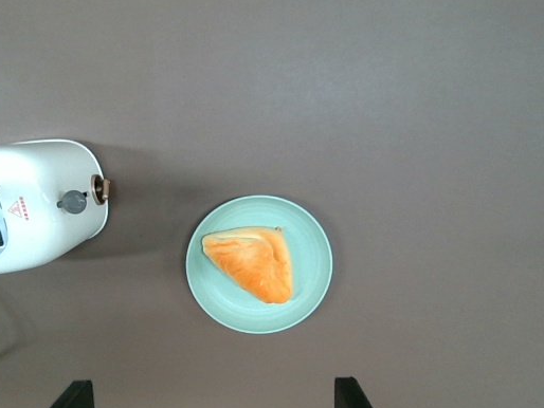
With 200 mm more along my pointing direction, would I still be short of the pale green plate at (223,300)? yes
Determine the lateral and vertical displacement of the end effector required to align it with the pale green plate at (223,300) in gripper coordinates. left by 21 mm, then down by 94 mm
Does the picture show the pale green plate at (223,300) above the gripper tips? yes
